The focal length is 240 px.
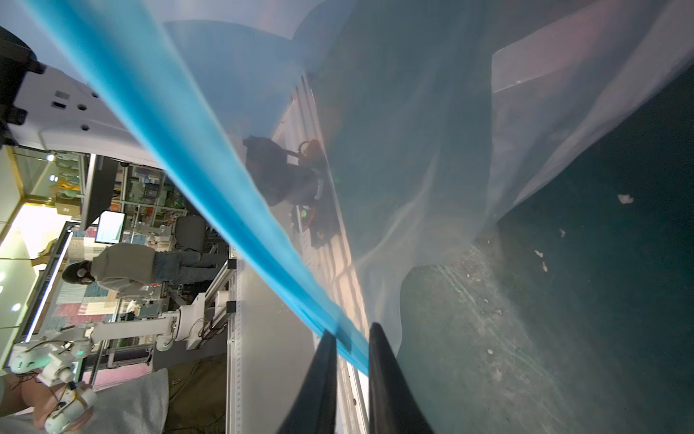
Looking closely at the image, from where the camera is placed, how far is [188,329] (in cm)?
86.3

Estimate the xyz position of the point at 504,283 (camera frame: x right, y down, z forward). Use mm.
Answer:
(130, 62, 202)

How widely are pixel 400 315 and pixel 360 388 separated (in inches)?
4.37

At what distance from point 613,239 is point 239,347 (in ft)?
2.45

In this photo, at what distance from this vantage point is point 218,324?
757mm

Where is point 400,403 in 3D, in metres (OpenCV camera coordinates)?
(0.013, 0.047, 0.061)

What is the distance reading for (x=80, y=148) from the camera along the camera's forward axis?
0.24 meters

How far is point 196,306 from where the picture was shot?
2.950ft

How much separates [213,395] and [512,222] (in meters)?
0.94

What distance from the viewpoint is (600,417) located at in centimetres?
15.0

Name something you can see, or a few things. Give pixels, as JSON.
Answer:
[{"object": "zipper", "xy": [210, 188]}]

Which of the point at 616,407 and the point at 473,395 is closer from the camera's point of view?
the point at 616,407

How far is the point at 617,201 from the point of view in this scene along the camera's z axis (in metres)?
0.16

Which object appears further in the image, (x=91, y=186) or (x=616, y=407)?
(x=91, y=186)

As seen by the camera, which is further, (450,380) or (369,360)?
(450,380)

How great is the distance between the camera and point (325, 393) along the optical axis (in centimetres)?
6.3

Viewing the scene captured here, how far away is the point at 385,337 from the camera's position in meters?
0.09

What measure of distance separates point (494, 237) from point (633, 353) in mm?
98
